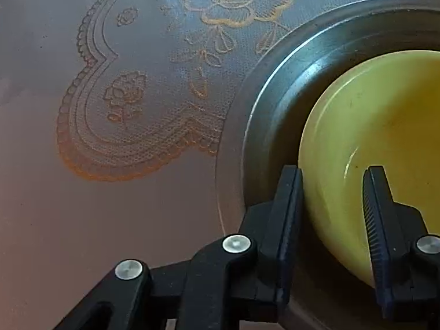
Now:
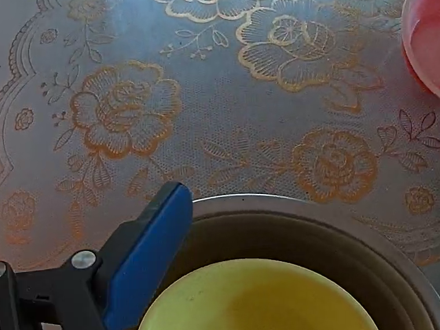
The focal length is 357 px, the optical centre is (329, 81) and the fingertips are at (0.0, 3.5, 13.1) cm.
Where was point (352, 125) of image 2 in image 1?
out of view
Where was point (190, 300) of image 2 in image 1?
[349, 106]
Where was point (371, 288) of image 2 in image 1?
out of view
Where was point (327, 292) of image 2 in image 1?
out of view
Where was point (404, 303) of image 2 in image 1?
out of view
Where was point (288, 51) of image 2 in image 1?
out of view
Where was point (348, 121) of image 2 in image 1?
out of view
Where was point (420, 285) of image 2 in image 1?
out of view
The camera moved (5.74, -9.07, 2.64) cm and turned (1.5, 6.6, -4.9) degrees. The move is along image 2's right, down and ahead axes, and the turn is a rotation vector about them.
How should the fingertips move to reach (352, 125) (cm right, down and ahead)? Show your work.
In image 1: out of view, so can't triangulate
Depth ≈ 25.9 cm
Right of the camera = (x - centre x) · depth / focal length = (352 - 329) · 25.9 / 357 = 1.7 cm
Down from the camera = (y - centre y) · depth / focal length = (125 - 81) · 25.9 / 357 = 3.2 cm
Offset = (right, down, depth) - fingertips = (1.7, 3.2, 25.9) - (0.0, 3.5, 13.1) = (1.7, -0.3, 12.8) cm
Is that point where the fingertips would close? no
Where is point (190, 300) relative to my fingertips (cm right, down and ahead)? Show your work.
In image 1: (349, 106)
Lens distortion: too large to triangulate
Depth ≈ 13.5 cm
Right of the camera ≈ -6.6 cm
Down from the camera ≈ 10.4 cm
Offset = (right, down, depth) - fingertips = (-6.6, 10.4, 13.5) - (0.0, 3.5, 13.1) = (-6.6, 6.9, 0.4) cm
Is that point where the fingertips would close? no
